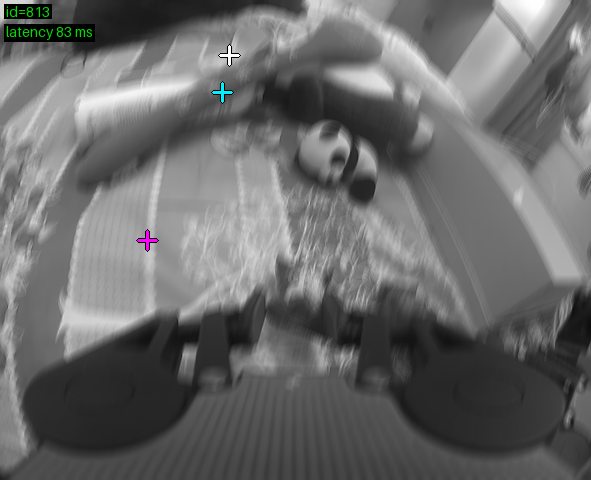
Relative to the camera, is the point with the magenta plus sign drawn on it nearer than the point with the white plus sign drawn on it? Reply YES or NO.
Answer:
YES
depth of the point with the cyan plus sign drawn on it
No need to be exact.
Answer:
approx. 251 mm
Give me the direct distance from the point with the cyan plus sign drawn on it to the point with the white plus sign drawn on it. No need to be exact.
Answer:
approx. 52 mm
